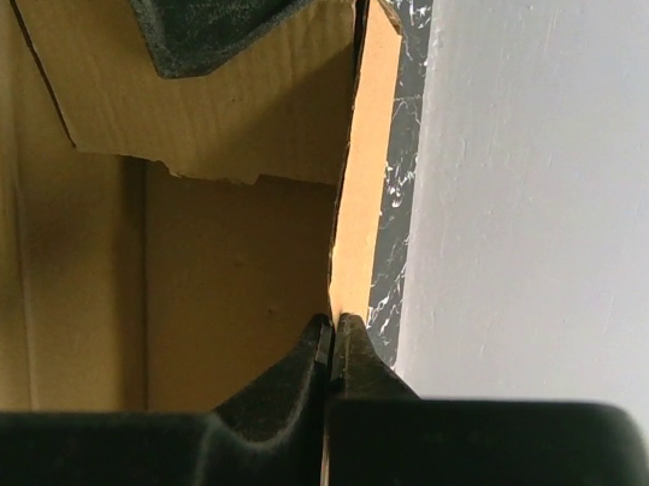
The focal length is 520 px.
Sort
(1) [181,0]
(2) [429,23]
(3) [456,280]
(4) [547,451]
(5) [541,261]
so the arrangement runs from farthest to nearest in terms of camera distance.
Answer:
(3) [456,280], (5) [541,261], (2) [429,23], (1) [181,0], (4) [547,451]

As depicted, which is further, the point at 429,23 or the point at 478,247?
the point at 478,247

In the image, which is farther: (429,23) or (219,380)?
(429,23)

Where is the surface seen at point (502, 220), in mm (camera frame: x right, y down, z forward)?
(205, -25, 586)

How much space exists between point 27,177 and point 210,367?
0.283 ft

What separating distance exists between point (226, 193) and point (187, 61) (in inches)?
2.31

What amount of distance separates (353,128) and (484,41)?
1.562 ft

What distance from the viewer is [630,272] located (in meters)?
0.549

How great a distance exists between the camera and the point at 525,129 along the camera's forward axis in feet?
1.800

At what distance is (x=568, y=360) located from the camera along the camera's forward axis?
0.604 m

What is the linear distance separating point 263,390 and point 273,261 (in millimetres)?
84

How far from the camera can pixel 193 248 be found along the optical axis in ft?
0.601

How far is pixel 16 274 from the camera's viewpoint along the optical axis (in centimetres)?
15.1

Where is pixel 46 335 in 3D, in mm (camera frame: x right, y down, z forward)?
(-85, 28, 164)

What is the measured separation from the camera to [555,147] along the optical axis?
0.543 m

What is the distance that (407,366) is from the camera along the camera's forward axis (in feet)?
2.260

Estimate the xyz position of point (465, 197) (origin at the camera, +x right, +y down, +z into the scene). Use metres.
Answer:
(0.163, -0.052, 0.593)

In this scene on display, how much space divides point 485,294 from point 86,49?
55.3 centimetres

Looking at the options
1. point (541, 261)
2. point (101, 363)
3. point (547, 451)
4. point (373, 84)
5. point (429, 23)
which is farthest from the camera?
point (541, 261)

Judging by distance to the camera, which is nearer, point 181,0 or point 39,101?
point 181,0

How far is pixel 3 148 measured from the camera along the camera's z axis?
5.57 inches

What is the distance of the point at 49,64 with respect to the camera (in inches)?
5.76

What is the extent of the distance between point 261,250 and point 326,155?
4.5 cm
